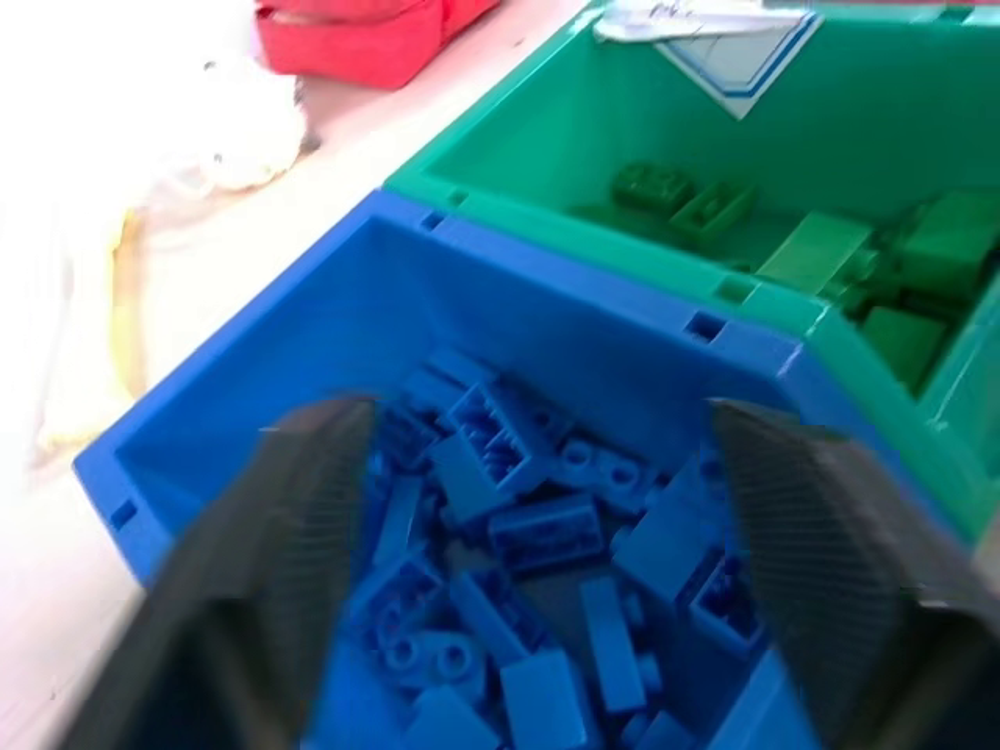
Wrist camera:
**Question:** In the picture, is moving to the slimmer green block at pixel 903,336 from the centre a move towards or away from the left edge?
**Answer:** Away from

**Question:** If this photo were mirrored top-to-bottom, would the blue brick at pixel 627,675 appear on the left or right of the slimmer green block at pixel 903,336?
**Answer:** Left

